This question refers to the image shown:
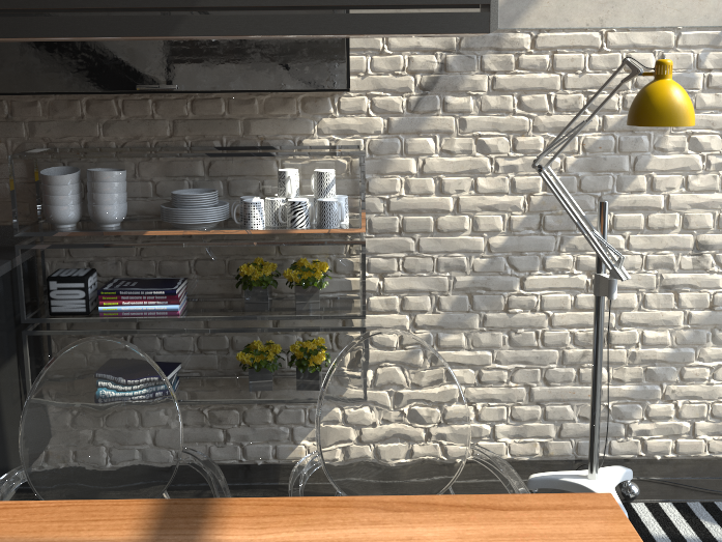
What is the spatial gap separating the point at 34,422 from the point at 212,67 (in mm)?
1408

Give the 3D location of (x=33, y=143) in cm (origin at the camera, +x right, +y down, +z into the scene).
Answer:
(-125, -49, 346)

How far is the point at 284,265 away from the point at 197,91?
81cm

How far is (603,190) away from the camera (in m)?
3.56

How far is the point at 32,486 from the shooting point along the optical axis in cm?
212

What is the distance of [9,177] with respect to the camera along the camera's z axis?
3.19 meters

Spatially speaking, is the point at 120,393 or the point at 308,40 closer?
the point at 120,393

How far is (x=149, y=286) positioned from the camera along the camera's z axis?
3390mm

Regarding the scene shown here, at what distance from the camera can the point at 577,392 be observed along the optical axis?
12.3ft

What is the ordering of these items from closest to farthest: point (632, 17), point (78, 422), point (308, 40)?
point (78, 422), point (308, 40), point (632, 17)

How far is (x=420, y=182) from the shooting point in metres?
3.54

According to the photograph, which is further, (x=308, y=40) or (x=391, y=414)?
(x=308, y=40)

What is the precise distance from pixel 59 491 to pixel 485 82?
215cm

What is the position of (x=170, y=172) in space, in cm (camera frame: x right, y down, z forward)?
(-73, -38, 348)

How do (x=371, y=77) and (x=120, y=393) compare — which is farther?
(x=371, y=77)

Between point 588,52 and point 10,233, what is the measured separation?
2.31 meters

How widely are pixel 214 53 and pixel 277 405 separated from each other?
4.76 ft

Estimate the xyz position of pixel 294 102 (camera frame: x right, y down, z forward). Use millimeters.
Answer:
(-251, -640, 3457)

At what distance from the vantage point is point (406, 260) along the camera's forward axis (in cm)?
360

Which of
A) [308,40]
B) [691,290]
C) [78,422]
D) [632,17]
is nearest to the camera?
[78,422]

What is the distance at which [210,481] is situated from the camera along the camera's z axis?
2102 millimetres

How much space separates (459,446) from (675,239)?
1.79 metres

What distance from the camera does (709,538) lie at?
10.3 ft
